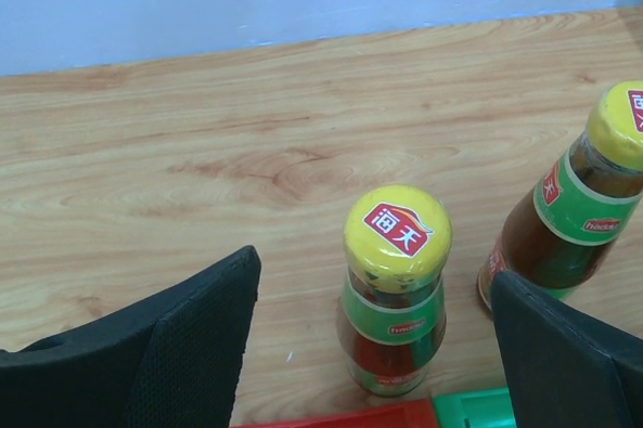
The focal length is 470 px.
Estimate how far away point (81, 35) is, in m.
0.406
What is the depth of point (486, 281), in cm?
29.0
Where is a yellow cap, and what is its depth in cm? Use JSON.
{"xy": [639, 121], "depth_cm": 15.7}
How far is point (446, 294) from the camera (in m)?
0.327
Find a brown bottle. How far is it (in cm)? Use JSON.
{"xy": [566, 221], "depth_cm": 19.9}
